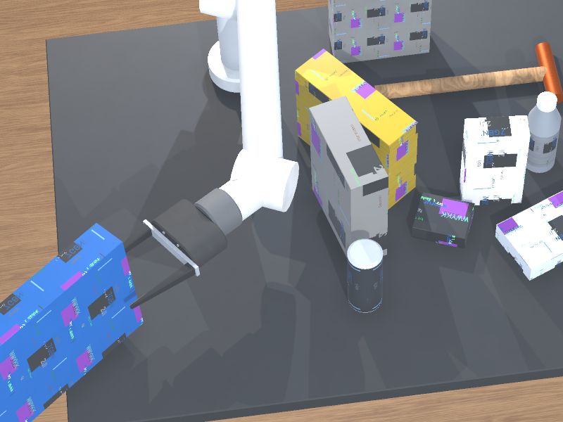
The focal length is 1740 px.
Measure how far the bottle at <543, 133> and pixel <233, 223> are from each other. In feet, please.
The distance is about 1.7 ft.
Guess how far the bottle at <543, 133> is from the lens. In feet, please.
I'd say 8.9 ft.
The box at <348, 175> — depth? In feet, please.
It's roughly 8.3 ft from the lens.
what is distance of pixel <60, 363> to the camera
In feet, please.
Roughly 8.3 ft.
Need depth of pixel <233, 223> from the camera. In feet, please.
Depth: 8.6 ft.
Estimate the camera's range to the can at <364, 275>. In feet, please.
Looks like 8.4 ft.
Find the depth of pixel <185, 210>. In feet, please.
Maybe 8.5 ft.
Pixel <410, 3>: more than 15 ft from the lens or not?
no
